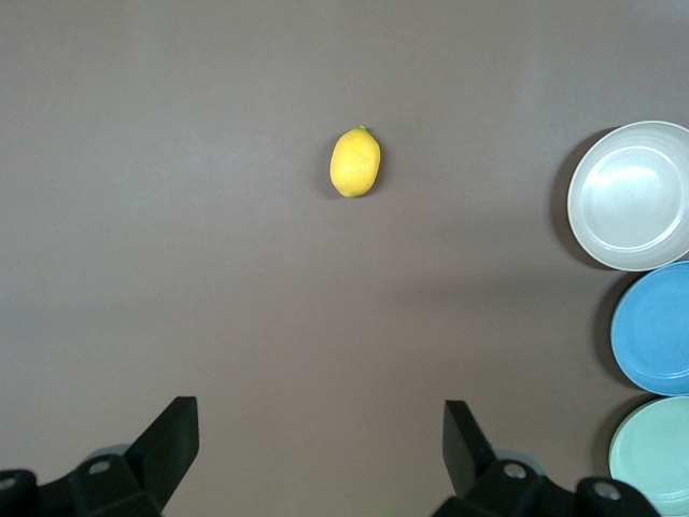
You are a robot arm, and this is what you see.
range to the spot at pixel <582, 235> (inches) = 22.3
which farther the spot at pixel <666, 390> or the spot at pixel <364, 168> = spot at pixel <666, 390>
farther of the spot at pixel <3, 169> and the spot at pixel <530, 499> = spot at pixel <3, 169>
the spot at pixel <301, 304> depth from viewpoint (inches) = 23.9
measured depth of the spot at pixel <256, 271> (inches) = 23.6
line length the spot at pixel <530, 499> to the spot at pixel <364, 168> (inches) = 18.1
